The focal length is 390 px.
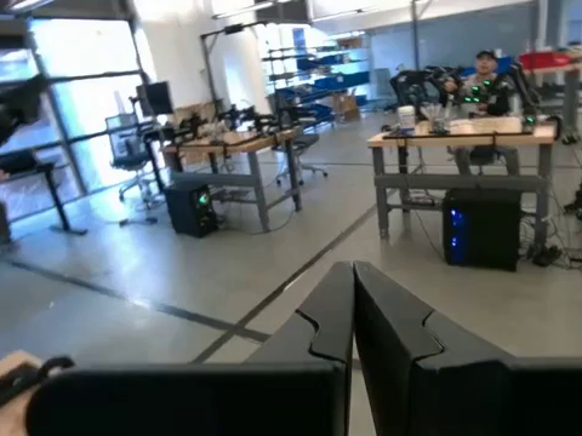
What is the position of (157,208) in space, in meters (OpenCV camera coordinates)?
(-1.514, -0.106, 4.620)

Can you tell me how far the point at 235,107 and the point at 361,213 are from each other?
1700 mm

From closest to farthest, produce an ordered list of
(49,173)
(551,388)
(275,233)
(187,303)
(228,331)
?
(551,388) < (228,331) < (187,303) < (275,233) < (49,173)

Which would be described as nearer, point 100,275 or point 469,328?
point 469,328

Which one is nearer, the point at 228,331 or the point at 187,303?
the point at 228,331

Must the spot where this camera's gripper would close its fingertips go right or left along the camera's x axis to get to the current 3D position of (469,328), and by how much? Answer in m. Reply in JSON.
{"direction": "right", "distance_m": 0.942}

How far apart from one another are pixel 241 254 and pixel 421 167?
164.3 cm

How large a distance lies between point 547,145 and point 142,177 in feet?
14.344

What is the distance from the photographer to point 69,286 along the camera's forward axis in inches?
125.80

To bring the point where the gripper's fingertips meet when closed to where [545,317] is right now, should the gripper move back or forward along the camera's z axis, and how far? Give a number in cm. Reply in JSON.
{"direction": "forward", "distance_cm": 191.2}

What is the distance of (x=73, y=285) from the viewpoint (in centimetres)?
320.7

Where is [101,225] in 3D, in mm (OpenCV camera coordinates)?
(-2036, 83, 4410)

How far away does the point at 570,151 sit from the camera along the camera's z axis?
405.5cm

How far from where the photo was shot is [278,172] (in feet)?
13.462

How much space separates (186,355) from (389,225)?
198.2 centimetres

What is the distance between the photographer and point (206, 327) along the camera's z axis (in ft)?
7.939

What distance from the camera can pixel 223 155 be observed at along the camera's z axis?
11.424 ft

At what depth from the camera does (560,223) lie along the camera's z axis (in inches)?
113.87

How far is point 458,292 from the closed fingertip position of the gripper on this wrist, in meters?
2.516

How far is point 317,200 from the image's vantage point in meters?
4.218

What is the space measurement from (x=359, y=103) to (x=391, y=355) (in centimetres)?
574.4

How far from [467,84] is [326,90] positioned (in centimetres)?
244.9

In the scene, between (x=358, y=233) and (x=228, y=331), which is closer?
(x=228, y=331)

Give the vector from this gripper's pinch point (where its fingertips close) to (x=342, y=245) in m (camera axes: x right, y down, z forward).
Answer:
(0.401, 0.201, 3.068)

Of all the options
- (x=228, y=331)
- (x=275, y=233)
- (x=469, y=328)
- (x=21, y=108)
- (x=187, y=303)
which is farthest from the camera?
(x=275, y=233)

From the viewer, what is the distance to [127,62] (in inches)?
214.11

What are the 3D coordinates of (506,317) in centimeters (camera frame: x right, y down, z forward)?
(118.3, 55.0, 208.6)
